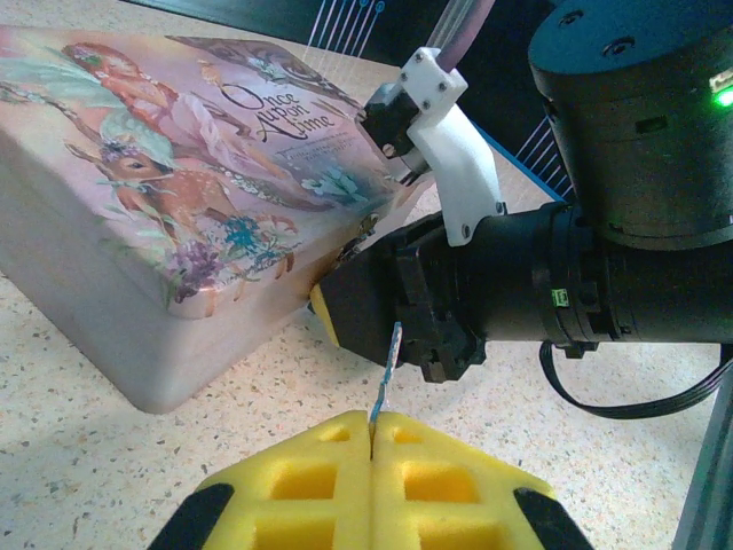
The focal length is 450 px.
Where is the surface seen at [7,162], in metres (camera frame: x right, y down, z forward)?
(-0.136, -0.043, 0.167)

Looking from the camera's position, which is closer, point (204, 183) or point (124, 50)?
point (204, 183)

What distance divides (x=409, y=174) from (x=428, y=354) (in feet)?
0.258

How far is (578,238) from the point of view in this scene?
0.158m

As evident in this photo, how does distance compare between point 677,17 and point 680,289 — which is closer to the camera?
point 677,17

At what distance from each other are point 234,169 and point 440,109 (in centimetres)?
9.6

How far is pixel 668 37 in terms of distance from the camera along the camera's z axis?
0.307ft

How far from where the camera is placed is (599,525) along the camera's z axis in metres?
0.271

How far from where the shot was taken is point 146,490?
0.578 ft

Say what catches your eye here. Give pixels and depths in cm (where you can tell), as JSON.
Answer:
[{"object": "key", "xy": [389, 361]}, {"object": "pink illustrated tin", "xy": [172, 172], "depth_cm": 18.5}, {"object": "cable", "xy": [625, 410]}]

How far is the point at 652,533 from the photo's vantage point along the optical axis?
0.939 ft

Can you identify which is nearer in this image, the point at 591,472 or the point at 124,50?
the point at 124,50

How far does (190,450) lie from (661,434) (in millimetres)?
375

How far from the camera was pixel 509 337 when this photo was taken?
18.8 cm

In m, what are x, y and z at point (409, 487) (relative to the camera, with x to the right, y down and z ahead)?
(0.007, 0.034, 0.071)

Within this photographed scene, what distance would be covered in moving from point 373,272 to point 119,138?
122 mm

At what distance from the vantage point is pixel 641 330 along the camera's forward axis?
153 millimetres

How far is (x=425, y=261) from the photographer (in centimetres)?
17.7
